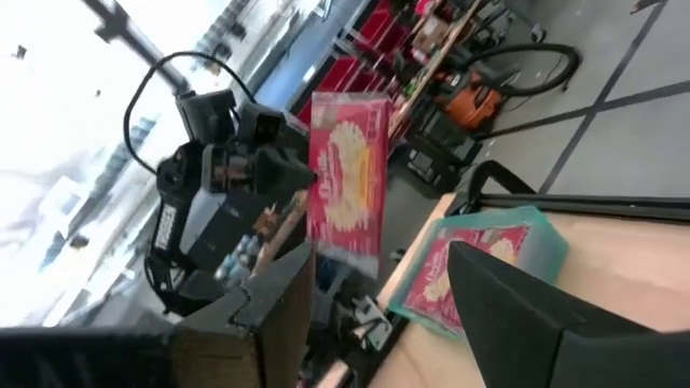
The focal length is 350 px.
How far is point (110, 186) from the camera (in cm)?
381.5
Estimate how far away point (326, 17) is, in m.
4.42
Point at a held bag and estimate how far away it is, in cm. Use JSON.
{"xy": [347, 178], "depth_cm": 36.1}
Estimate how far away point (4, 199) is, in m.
3.00
